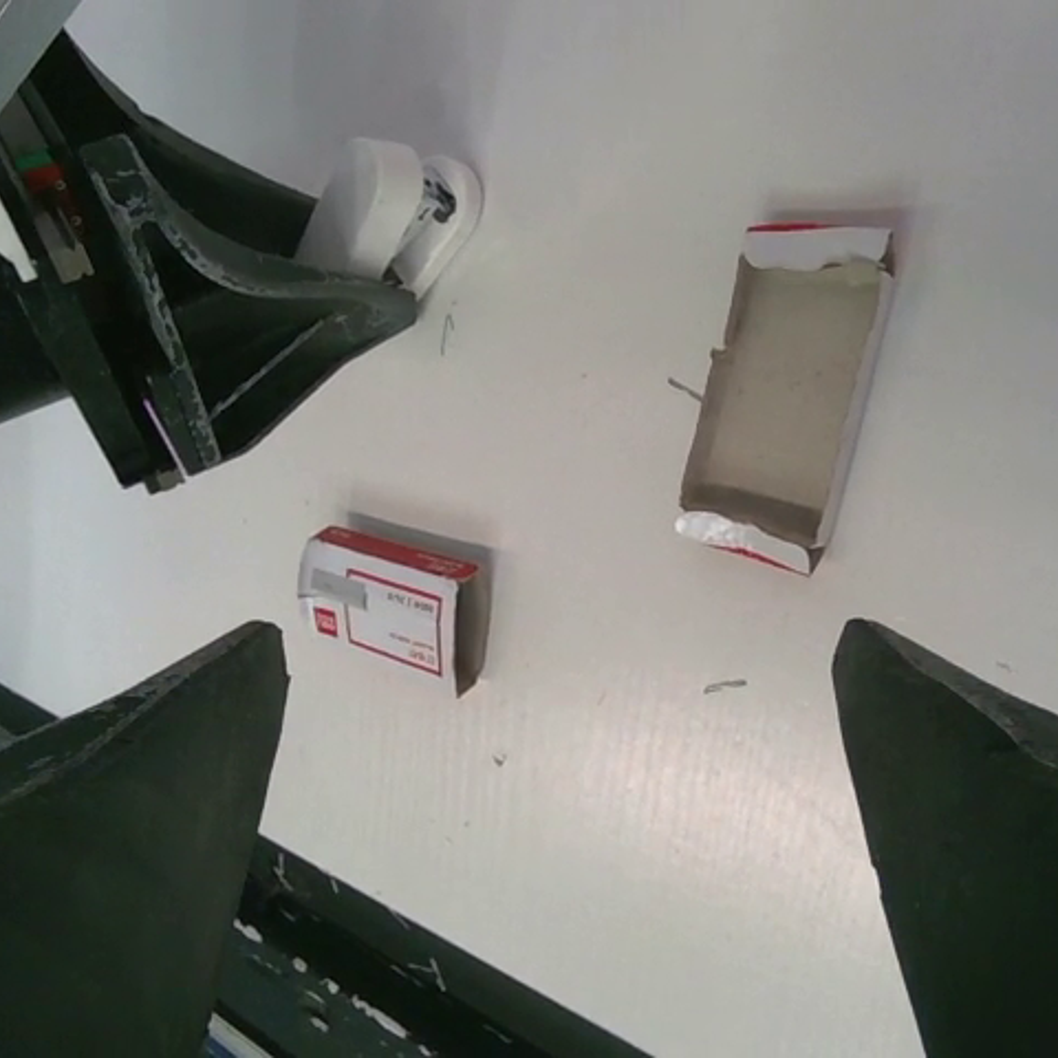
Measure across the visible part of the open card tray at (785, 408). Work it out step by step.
True span ≈ 4.1 cm
Edges: (713, 355), (869, 395)
Apparent span = √((869 - 713)² + (395 - 355)²) = 161 px
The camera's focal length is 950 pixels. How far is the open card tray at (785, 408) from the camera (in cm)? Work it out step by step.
Distance = focal length × true span / apparent span = 950 × 4.1 / 161 = 24.2 cm
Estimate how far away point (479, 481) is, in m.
0.29
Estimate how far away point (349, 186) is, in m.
0.27
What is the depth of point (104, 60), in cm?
39.6
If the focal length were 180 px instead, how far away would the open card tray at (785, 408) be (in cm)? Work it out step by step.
Distance = focal length × true span / apparent span = 180 × 4.1 / 161 = 4.6 cm
